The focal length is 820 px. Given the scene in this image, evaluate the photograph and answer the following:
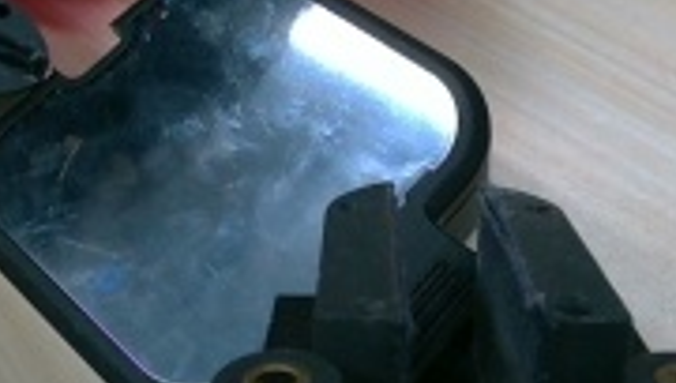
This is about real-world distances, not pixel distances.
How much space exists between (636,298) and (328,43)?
0.11 meters

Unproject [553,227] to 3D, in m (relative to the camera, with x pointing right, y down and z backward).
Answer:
(0.024, 0.004, -0.091)

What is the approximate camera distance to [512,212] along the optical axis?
95 millimetres

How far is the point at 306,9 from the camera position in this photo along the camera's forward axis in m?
0.15

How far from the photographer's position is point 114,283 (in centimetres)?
12.9

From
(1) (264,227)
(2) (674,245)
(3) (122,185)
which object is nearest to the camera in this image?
(1) (264,227)

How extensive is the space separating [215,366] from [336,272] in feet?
0.10

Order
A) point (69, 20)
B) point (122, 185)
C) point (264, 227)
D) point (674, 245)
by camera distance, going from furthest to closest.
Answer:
1. point (69, 20)
2. point (674, 245)
3. point (122, 185)
4. point (264, 227)

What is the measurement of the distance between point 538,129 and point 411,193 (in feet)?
0.41

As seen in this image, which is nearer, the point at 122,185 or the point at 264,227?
the point at 264,227

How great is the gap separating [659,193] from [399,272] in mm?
151

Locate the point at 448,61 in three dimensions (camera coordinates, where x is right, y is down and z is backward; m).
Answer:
(0.017, -0.020, -0.128)

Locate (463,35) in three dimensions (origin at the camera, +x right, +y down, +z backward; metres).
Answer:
(0.038, -0.047, -0.247)

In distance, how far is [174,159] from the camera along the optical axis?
0.14m

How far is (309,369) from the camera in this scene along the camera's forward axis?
70 millimetres

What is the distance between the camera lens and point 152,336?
0.12m

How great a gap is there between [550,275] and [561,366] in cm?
1.0

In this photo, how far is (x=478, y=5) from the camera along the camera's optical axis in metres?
0.25

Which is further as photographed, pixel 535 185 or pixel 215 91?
pixel 535 185

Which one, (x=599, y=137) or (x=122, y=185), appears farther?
(x=599, y=137)

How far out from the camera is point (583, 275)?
0.08 meters

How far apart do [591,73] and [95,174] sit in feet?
0.50

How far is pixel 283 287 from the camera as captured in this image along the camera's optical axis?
0.11 meters
